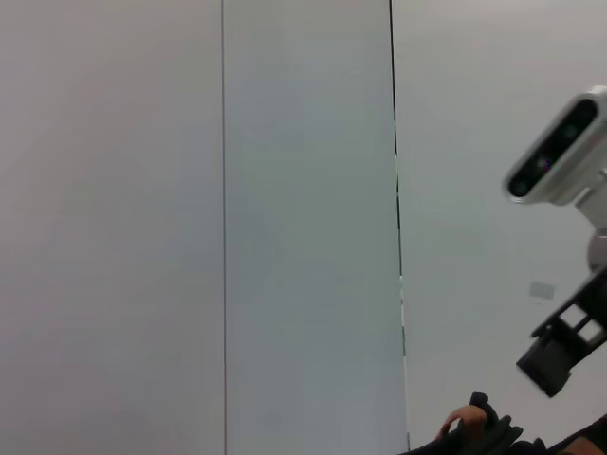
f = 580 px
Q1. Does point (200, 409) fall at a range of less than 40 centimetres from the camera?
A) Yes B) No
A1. B

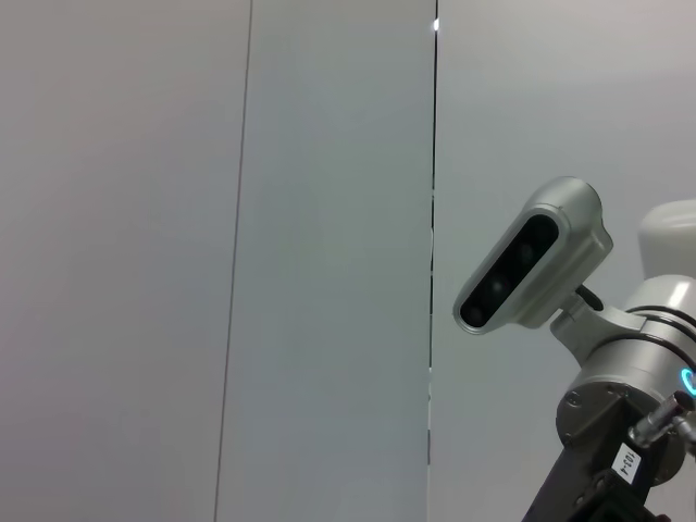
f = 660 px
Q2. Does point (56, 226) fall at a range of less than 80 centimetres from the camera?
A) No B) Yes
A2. B

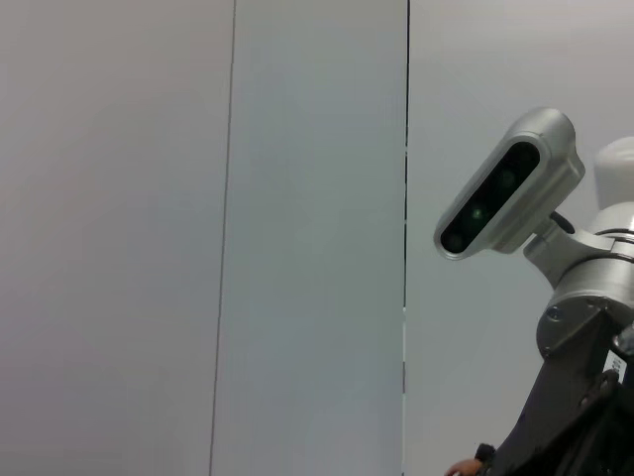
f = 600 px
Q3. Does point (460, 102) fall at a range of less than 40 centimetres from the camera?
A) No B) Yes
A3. A

